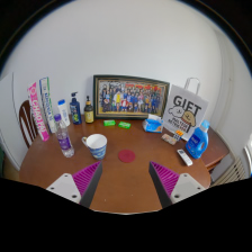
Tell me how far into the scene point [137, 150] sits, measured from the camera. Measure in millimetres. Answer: 539 mm
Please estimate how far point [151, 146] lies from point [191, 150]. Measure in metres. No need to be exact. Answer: 0.28 m
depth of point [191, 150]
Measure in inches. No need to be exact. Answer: 20 in
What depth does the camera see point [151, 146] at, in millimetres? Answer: 572 mm
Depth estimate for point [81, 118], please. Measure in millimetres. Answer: 751 mm
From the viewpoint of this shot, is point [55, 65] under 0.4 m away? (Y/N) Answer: N
